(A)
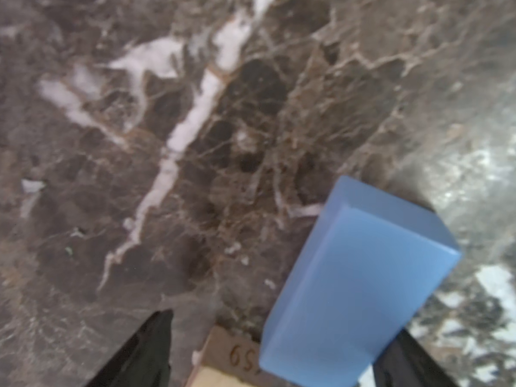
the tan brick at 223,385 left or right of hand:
Left
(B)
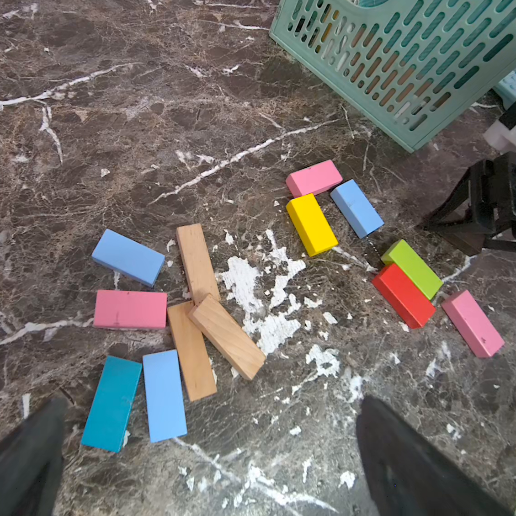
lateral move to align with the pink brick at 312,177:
Right: 11.5 cm
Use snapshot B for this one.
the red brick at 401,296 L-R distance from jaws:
Right: 19.6 cm
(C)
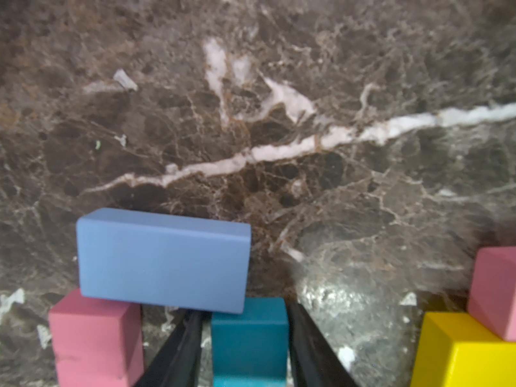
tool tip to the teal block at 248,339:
1.4 cm
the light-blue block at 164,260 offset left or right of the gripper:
Left: 2.8 cm
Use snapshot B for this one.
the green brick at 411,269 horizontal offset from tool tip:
Right: 21.5 cm
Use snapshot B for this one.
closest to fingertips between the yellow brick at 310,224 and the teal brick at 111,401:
The teal brick
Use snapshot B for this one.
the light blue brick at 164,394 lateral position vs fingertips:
Left: 3.9 cm
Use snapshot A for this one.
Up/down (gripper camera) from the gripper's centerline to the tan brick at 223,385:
Down
